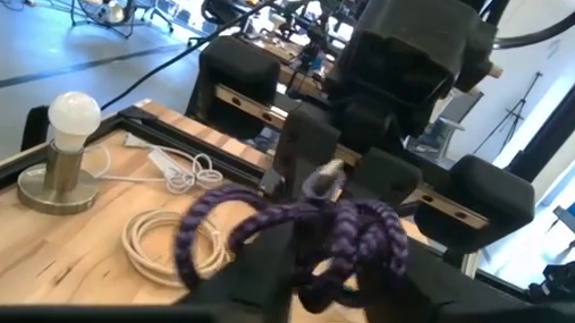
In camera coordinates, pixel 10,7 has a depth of 11 ft.
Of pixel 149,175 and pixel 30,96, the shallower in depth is pixel 149,175.
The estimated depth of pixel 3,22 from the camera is 10 ft.
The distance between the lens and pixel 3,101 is 7 ft.
